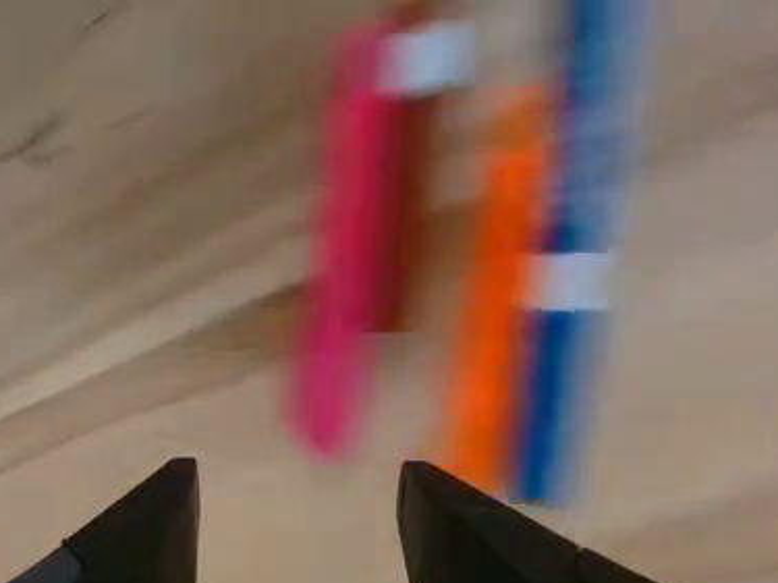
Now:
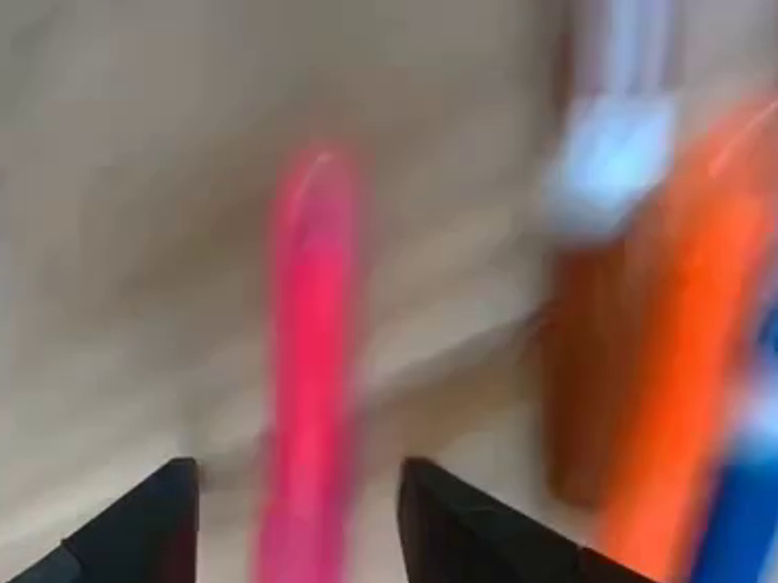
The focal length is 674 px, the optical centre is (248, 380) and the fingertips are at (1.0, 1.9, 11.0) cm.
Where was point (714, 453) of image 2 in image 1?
[526, 315]
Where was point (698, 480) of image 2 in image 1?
[516, 338]
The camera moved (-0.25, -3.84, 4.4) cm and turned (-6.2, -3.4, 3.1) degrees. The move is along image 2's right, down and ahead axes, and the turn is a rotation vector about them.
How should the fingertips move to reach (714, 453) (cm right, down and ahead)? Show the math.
Match in image 1: (526, 315)
Lens distortion: small
With the camera's turn undone = (526, 315) rotated by (6.2, 3.4, -3.1) degrees = (573, 221)
Parallax in y = 221 - 453 = -232 px
Pixels from centre = 221 - 380 = -159 px
Depth = (focal length * move down - pixels from centre * move ahead) / parallax = (674 * (-3.84) - (-159) * 4.4) / (-232) = (-2588.16 - (-699.6)) / (-232) = -1888.56 / (-232) = 8.1 cm
Right of the camera = (x - centre x) * depth / focal length = (714 - 248) * 8.1 / 674 = 5.6 cm
Down from the camera = (y - centre y) * depth / focal length = (453 - 380) * 8.1 / 674 = 0.9 cm
From the fingertips = (right, down, depth) - fingertips = (5.6, 0.9, 8.1) - (1.0, 1.9, 11.0) = (4.6, -1.0, -2.9) cm
If I closed now, would that point be between the fingertips? no
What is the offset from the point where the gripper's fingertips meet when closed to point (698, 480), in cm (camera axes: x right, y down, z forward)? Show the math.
Match in image 1: (516, 338)
Lens distortion: small
With the camera's turn undone = (516, 338) rotated by (6.2, 3.4, -3.1) degrees = (563, 246)
Parallax in y = 246 - 480 = -234 px
Pixels from centre = 246 - 380 = -134 px
Depth = (focal length * move down - pixels from centre * move ahead) / parallax = (674 * (-3.84) - (-134) * 4.4) / (-234) = (-2588.16 - (-589.6)) / (-234) = -1998.56 / (-234) = 8.5 cm
Right of the camera = (x - centre x) * depth / focal length = (698 - 248) * 8.5 / 674 = 5.7 cm
Down from the camera = (y - centre y) * depth / focal length = (480 - 380) * 8.5 / 674 = 1.3 cm
From the fingertips = (right, down, depth) - fingertips = (5.7, 1.3, 8.5) - (1.0, 1.9, 11.0) = (4.7, -0.6, -2.5) cm
If I closed now, would that point be between the fingertips? maybe
